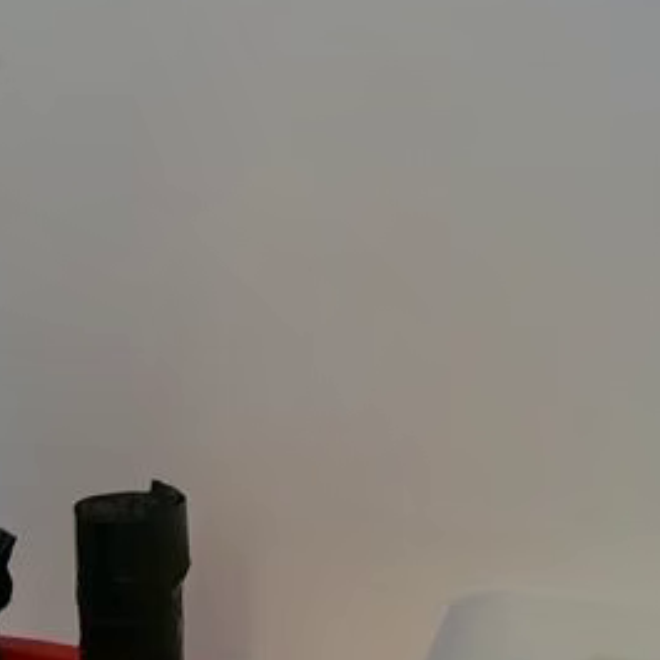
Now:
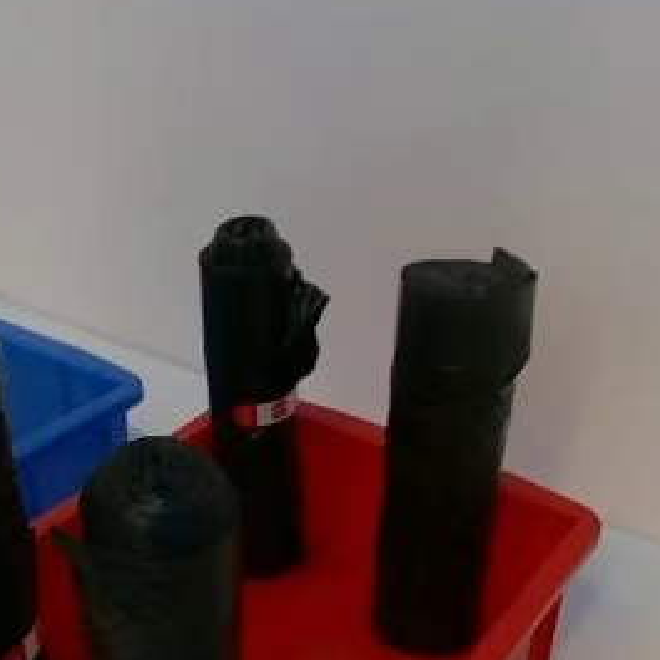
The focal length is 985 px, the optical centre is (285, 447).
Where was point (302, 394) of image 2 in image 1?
[1, 628]
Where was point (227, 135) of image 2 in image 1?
out of view
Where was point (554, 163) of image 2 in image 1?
[193, 408]
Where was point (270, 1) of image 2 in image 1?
out of view
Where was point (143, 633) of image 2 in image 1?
out of view
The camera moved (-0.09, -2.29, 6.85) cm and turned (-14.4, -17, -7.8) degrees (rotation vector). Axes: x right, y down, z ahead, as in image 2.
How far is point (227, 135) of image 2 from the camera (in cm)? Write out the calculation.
Same point in image 1: out of view, so can't triangulate
Estimated depth ≈ 53.1 cm
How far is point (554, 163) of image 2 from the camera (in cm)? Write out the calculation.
Same point in image 1: (193, 408)
Lens distortion: small
Corrected for the turn = (193, 408) rotated by (14.4, 17, 7.8) degrees = (516, 156)
Shift in x = 516 - 554 = -38 px
Pixels from centre = 516 - 285 = 231 px
Depth = (focal length · move right - pixels from centre · move ahead) / shift = (985 · (-0.09) - 231 · 6.85) / (-38) = (-88.65 - 1582.35) / (-38) = -1671 / (-38) = 44.0 cm
